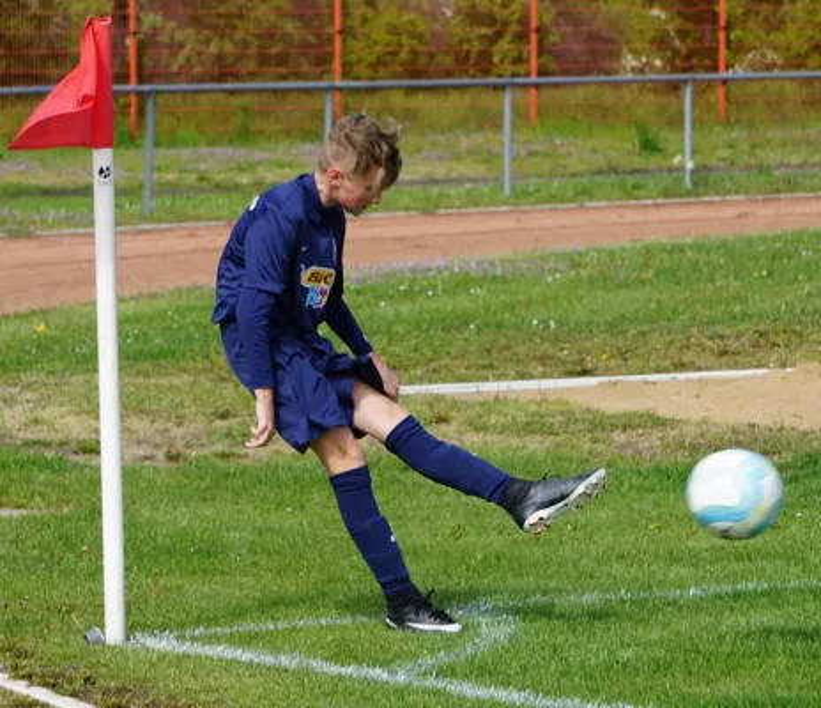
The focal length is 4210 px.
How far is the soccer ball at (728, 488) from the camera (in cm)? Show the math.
Opposite edges: (685, 494), (783, 494)
Real size ≈ 32.0 cm
Size in the image = 783 − 685 = 98 px
Distance = focal length × real size ÷ size in the image = 4210 × 32.0 ÷ 98 = 1374.7 cm
